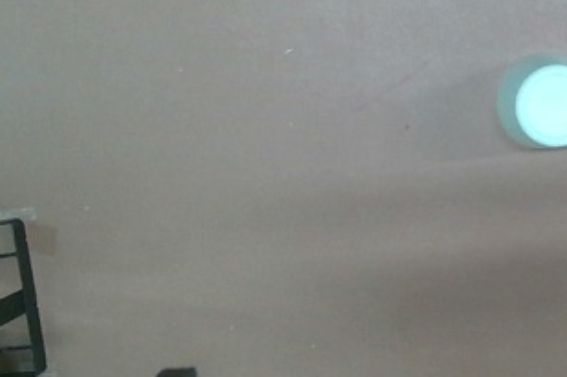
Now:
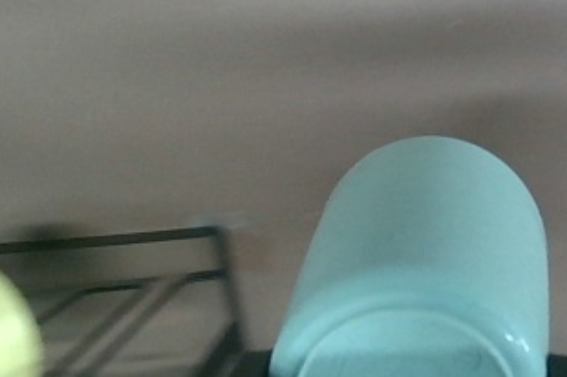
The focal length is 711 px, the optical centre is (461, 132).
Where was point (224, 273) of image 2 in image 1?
[17, 254]
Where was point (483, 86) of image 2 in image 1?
[201, 114]
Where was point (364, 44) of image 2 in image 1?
[119, 86]
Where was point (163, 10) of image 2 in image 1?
out of view
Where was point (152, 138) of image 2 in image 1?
out of view
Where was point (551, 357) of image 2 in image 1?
on the gripper
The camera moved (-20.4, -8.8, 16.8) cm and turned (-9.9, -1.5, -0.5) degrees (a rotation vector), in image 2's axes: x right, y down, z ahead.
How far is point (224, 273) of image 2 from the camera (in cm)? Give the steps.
In image 1: (17, 254)
Lens distortion: too large to triangulate
Estimated depth ≈ 41.9 cm
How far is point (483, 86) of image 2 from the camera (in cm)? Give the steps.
In image 1: (201, 114)
Lens distortion: small
Without the rotation = (201, 114) rotated by (9.9, 1.5, 0.5) degrees = (218, -12)
Disparity in x = 218 - 483 = -265 px
Pixels from centre = 218 - 461 = -243 px
Depth = (focal length · move right - pixels from centre · move ahead) / disparity = (711 · (-20.4) - (-243) · 16.8) / (-265) = (-14504.4 - (-4082.4)) / (-265) = -10422 / (-265) = 39.3 cm
